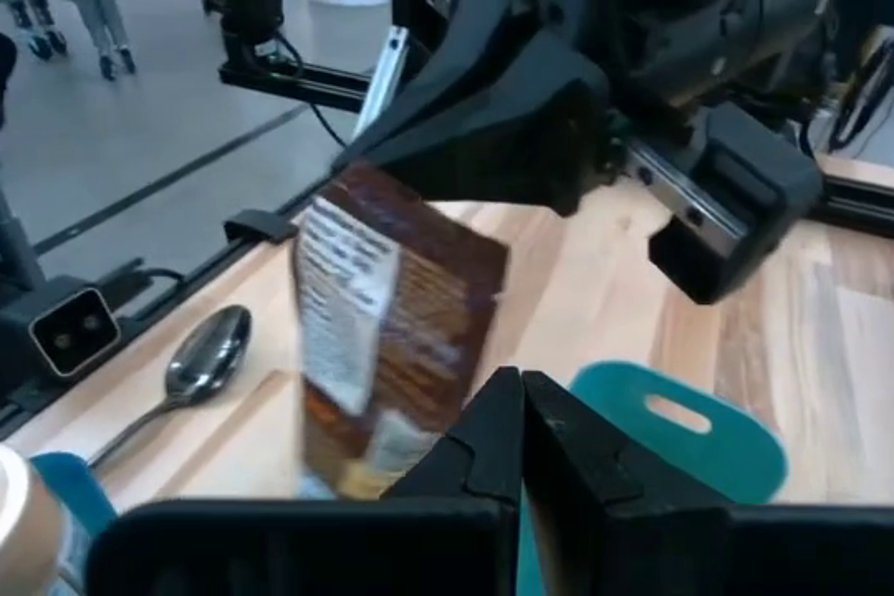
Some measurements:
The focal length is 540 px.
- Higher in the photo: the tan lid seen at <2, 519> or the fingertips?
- the fingertips
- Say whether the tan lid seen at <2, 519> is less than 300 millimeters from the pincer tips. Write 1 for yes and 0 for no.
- 1
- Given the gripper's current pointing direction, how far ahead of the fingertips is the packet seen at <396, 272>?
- about 39 millimeters
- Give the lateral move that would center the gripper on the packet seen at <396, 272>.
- left: 30 millimeters
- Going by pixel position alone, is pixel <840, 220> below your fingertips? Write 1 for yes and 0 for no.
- 0
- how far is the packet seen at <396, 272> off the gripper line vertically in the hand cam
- up: 13 millimeters
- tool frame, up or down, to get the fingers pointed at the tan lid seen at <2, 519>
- down
